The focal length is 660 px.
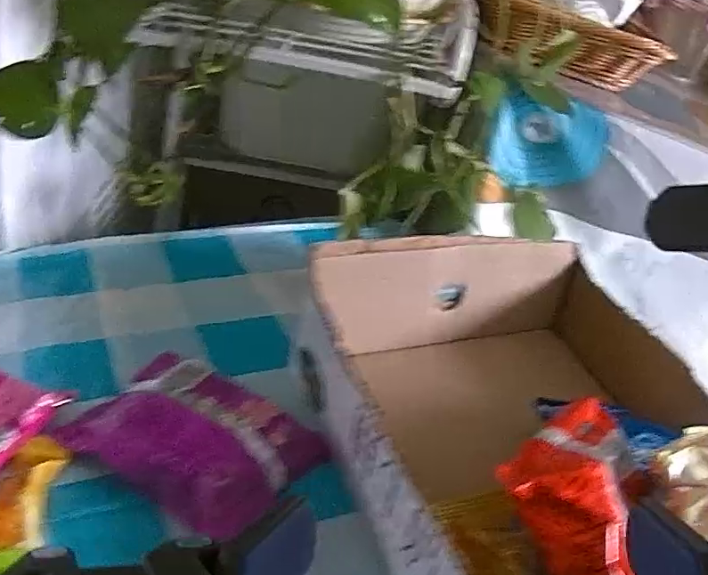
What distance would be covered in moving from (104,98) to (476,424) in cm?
45.7

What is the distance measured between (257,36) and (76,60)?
0.190 metres

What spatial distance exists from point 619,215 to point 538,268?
0.181 meters

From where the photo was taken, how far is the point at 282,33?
1.410ft

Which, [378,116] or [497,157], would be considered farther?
[378,116]

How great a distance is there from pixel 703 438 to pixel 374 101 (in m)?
0.494

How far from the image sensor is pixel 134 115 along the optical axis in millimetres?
674

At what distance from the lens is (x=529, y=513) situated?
0.236 meters

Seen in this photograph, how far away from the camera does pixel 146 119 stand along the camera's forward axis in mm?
677

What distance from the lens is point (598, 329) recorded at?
410 millimetres

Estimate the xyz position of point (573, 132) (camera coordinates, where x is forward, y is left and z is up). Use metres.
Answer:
(0.505, -0.173, 0.128)

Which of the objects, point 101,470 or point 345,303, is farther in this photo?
point 345,303

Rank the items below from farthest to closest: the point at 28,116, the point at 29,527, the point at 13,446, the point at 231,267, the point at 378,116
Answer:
the point at 378,116
the point at 231,267
the point at 28,116
the point at 13,446
the point at 29,527

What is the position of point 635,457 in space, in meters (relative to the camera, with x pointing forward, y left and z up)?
(0.271, -0.125, -0.075)

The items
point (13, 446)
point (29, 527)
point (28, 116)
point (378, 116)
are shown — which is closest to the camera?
point (29, 527)

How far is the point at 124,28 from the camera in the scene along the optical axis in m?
0.360

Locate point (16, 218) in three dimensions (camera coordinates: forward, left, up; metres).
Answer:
(0.441, 0.249, 0.054)

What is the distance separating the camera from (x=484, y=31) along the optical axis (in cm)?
54.9

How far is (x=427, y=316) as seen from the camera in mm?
396

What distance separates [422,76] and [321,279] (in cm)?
15.7

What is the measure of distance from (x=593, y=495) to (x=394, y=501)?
0.267 ft

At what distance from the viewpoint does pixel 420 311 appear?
1.284 feet

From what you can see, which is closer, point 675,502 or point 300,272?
point 675,502
